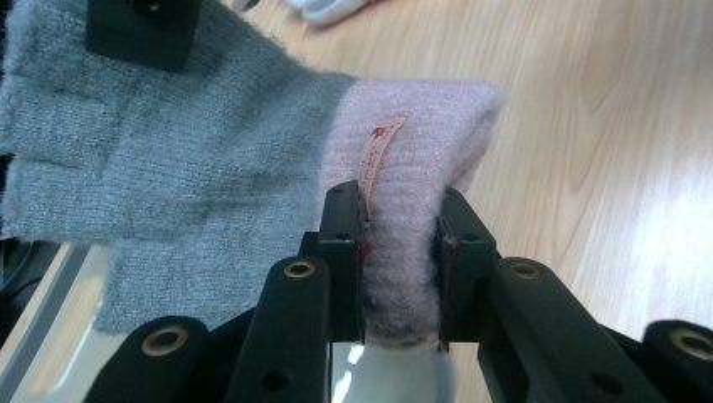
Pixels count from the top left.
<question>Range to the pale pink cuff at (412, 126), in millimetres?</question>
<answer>106</answer>
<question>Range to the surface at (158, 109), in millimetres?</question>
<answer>117</answer>
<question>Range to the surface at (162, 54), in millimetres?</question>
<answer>86</answer>
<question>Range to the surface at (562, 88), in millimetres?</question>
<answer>255</answer>
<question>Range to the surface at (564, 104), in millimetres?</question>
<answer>250</answer>
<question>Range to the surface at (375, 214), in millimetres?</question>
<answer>98</answer>
